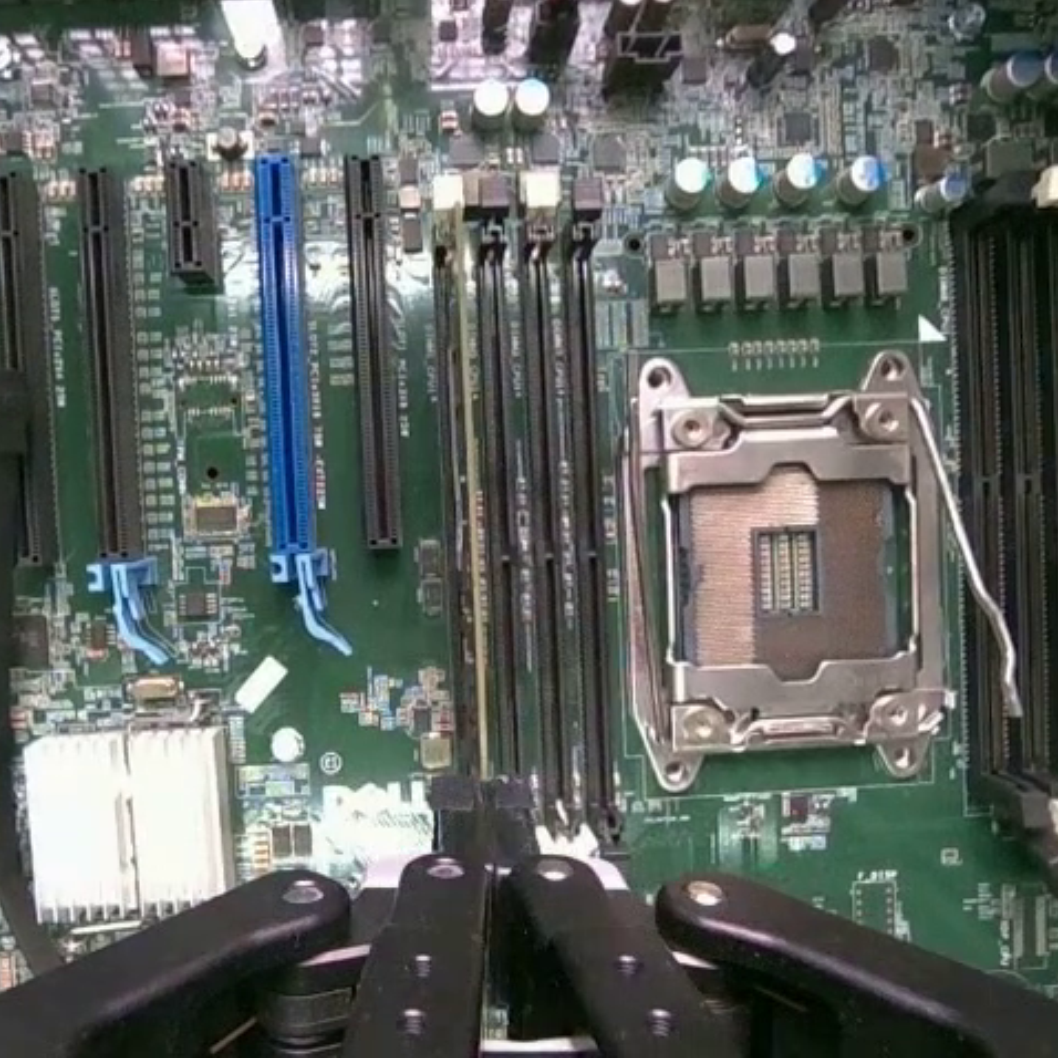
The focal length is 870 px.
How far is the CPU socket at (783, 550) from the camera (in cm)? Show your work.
Real size ≈ 8.3 cm
Edge pixels: (776, 398), (793, 747)
Size in pixels = √((793 - 776)² + (747 - 398)²) = 349 px
Depth = focal length · real size / size in pixels = 870 · 8.3 / 349 = 20.7 cm
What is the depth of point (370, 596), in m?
0.208
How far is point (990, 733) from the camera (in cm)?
20.8
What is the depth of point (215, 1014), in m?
0.088
